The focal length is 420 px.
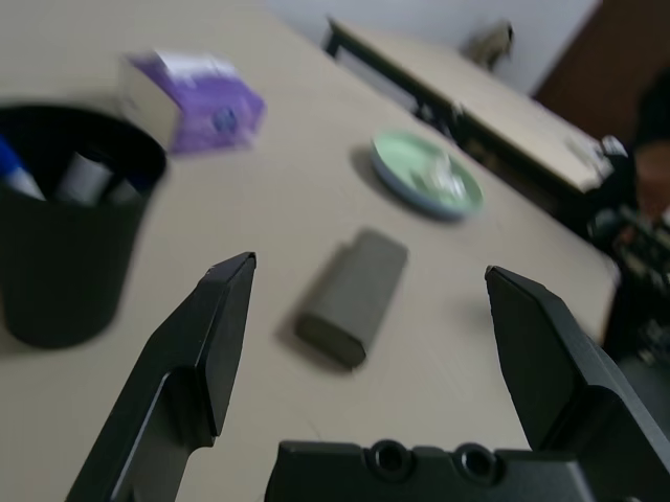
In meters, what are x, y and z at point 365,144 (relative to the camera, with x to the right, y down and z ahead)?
(0.052, -0.184, 0.692)

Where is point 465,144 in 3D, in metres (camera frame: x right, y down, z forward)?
(0.441, -0.371, 1.389)

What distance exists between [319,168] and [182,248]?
0.261 metres

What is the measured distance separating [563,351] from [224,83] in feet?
1.518

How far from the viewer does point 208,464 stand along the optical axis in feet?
0.755

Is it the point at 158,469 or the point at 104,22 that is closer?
the point at 158,469

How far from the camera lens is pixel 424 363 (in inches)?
14.45

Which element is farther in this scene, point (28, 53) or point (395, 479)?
point (28, 53)

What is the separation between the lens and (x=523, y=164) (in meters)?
1.301

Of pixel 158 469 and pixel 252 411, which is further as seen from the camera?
pixel 252 411

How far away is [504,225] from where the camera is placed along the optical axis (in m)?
0.690

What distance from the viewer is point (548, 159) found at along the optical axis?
132.2cm

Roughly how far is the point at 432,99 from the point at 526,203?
0.705 meters

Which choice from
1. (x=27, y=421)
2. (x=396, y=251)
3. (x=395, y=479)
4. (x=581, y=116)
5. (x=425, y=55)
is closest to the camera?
(x=395, y=479)

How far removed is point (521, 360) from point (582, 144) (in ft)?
6.985

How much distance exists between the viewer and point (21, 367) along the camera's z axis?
0.225 metres

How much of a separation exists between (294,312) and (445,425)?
0.150 m

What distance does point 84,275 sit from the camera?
0.206 m

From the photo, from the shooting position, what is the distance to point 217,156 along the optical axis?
0.465 metres

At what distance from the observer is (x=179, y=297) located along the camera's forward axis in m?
0.304

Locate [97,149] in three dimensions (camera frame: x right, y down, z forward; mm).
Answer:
(-131, -58, 226)

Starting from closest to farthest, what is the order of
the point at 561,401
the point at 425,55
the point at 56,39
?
the point at 561,401
the point at 56,39
the point at 425,55

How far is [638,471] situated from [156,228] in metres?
0.346
